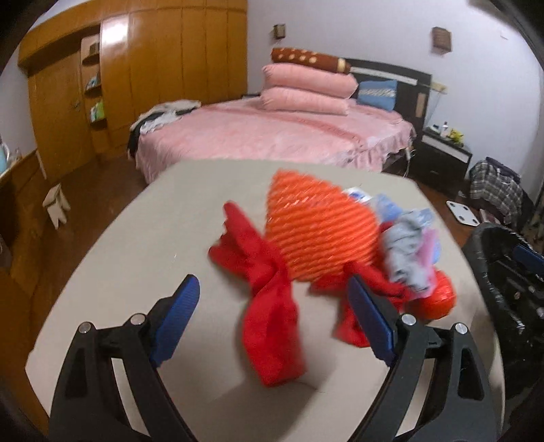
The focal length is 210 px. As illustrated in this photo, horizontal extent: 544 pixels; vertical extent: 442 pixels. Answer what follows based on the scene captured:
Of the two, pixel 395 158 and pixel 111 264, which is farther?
pixel 395 158

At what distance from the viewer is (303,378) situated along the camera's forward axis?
5.20 inches

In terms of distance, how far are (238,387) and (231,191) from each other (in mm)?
295

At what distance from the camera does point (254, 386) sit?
0.127 meters

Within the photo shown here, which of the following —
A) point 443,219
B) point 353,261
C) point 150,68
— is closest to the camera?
point 353,261

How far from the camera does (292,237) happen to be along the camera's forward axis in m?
0.182

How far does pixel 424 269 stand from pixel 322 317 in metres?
0.106

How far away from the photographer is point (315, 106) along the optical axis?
3.893ft

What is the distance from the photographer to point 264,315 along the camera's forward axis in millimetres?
152

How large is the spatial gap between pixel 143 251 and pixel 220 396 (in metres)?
0.202

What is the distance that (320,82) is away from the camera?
3.572 feet

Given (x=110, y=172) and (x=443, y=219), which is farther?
(x=110, y=172)

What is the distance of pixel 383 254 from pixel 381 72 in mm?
2283

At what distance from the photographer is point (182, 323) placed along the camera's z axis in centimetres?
8.2

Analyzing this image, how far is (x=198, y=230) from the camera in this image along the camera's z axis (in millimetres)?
272

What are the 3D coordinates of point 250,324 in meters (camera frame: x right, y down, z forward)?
(-0.018, 0.078, 0.148)

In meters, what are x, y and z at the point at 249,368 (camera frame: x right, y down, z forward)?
(-0.019, 0.117, 0.140)
